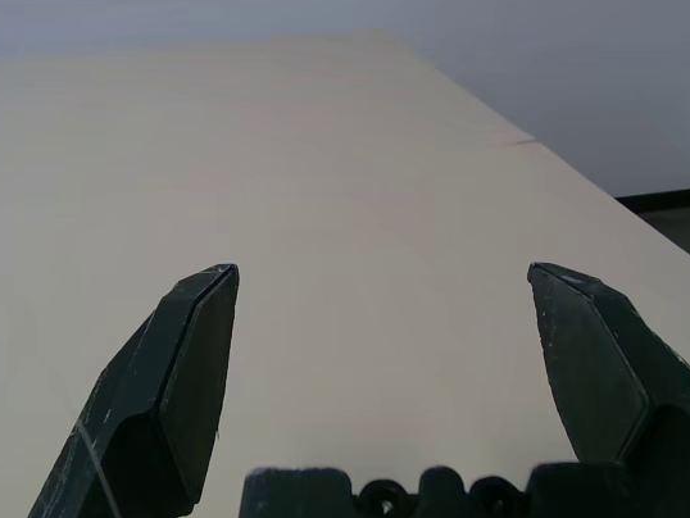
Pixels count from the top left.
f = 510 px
> What's the depth to the point at (13, 151)?
(a) 51.4 cm
(b) 25.1 cm
(c) 12.3 cm
(d) 6.0 cm
a
> distance from camera to the point at (517, 72)?
(a) 34.7 cm
(b) 60.2 cm
(c) 104.5 cm
(d) 20.0 cm
c
> Based on this photo, what's the distance between the point at (181, 339) and the point at (517, 72)?
(a) 110.8 cm
(b) 65.5 cm
(c) 38.8 cm
a
> Tell me if the point at (94, 225) is farther away than the point at (181, 339).
(a) Yes
(b) No
a
> What's the z-distance of the point at (205, 348) from the camera?
(a) 1.8 cm
(b) 5.7 cm
(c) 3.2 cm
(d) 10.0 cm
d
> distance camera the point at (25, 468)
(a) 21.4 cm
(b) 134.6 cm
(c) 72.9 cm
(d) 39.5 cm
a
> Say how far the point at (25, 468) is from the point at (226, 231).
(a) 9.3 cm
(b) 19.7 cm
(c) 88.3 cm
(d) 41.7 cm
b
> Distance of the point at (226, 231) from the lens?
(a) 37.0 cm
(b) 19.3 cm
(c) 71.1 cm
a
